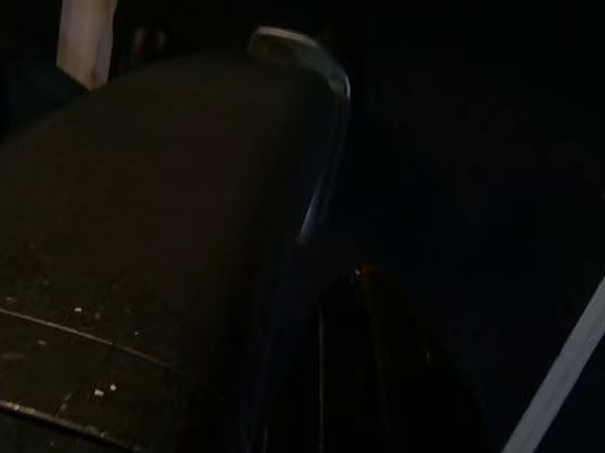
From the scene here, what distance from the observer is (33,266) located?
79 millimetres

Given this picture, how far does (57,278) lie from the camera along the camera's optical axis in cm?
7.8

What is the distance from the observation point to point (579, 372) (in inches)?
26.46

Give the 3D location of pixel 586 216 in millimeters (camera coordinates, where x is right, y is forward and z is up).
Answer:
(315, 608, 11)

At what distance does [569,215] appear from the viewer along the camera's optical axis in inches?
24.00

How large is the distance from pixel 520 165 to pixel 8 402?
601 mm

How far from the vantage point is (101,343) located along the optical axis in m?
0.072

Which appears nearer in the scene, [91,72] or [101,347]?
[101,347]

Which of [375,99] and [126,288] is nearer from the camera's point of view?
[126,288]

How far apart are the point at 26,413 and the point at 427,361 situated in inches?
2.00

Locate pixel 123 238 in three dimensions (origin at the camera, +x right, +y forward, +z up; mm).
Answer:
(-28, 87, -2)

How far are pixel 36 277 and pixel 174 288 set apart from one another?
0.019 meters

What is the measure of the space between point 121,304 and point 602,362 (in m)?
0.719

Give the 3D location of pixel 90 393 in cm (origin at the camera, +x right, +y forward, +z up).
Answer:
(-2.6, 7.0, -2.1)

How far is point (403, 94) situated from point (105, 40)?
1.092ft

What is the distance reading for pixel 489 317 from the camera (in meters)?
0.662

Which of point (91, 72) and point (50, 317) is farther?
point (91, 72)

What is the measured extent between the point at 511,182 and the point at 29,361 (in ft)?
1.969

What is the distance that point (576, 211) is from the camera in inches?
23.90

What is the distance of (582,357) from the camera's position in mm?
664

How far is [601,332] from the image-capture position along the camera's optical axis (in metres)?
0.651
